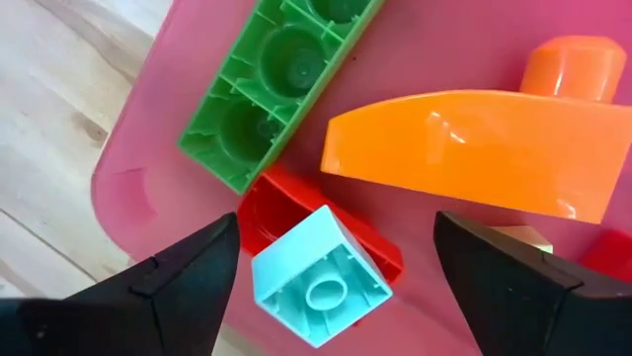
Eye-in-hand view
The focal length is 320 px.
Which way, closer to the camera or farther from it, must the pink tray at pixel (148, 118) be carried to arrive at the light-blue block at pixel (321, 277)? closer
In the photo, does the pink tray at pixel (148, 118) sit to the right or to the left of the fingertips? left
In the camera frame, which vertical direction should the end effector take to avoid the pink tray at pixel (148, 118): down or up? down
In the frame, is the curved orange block at pixel (474, 148) left or right of the gripper jaws? right
Out of the long green block at pixel (276, 84) and the red block at pixel (272, 214), which is closer to where the gripper's fingertips are? the red block
